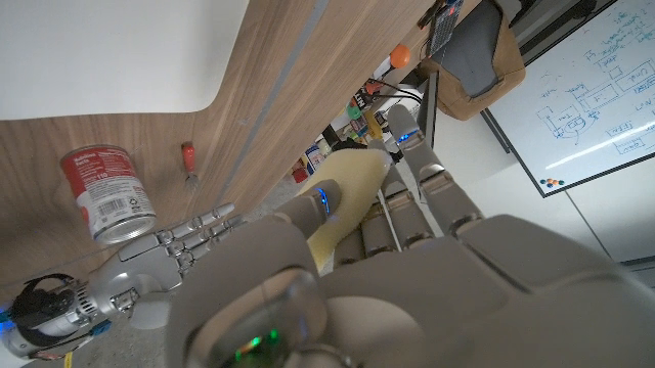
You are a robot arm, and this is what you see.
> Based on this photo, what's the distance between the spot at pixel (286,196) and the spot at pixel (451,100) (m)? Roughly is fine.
around 1.3 m
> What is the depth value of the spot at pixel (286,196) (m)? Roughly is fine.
around 1.2 m
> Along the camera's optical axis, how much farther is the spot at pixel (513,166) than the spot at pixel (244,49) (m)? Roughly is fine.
around 1.5 m
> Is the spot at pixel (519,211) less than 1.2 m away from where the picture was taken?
no
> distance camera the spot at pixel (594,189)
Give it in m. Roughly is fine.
around 1.6 m
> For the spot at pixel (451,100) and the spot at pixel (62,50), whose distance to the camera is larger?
the spot at pixel (451,100)
